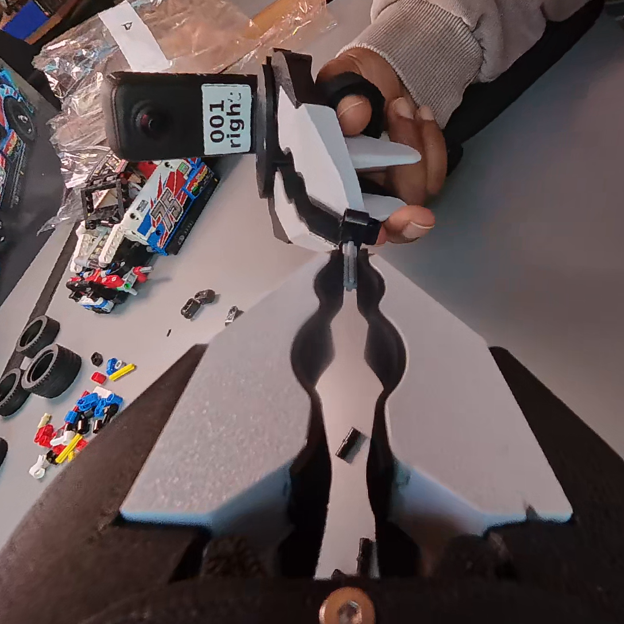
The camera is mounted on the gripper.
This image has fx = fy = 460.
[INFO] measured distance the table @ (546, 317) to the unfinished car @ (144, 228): 34.9 centimetres
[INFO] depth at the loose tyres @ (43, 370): 43.2 centimetres
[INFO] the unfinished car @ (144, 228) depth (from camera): 42.9 centimetres
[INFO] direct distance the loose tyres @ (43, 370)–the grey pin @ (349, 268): 38.7 centimetres
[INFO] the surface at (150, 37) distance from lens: 55.1 centimetres
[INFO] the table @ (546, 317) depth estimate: 20.7 centimetres
